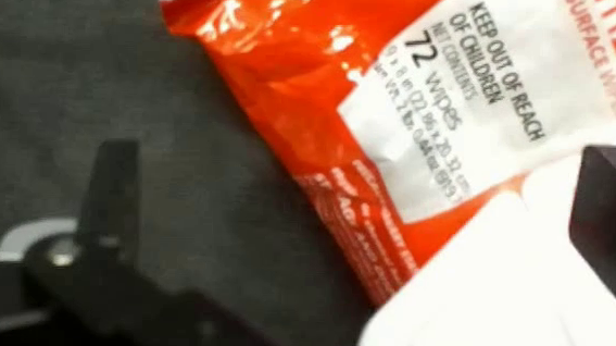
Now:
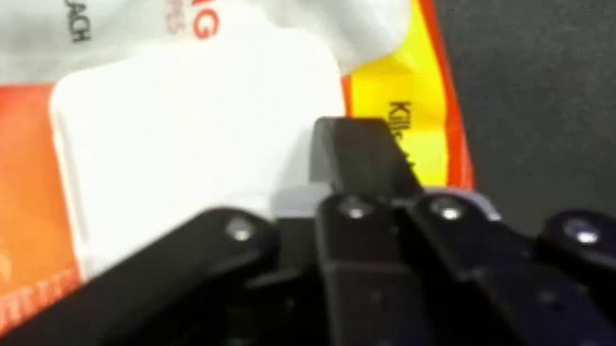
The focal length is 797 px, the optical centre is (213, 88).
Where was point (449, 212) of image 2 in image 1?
on the gripper
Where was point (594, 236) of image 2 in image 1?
on the gripper
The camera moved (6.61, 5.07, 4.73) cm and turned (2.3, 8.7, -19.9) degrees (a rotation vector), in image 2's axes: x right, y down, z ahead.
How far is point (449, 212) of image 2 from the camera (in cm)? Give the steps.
Same point in image 1: it moves with the camera, so can't triangulate
Depth by eye ≈ 12.5 cm
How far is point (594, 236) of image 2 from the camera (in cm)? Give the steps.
Same point in image 1: it moves with the camera, so can't triangulate
Depth by eye ≈ 11.7 cm
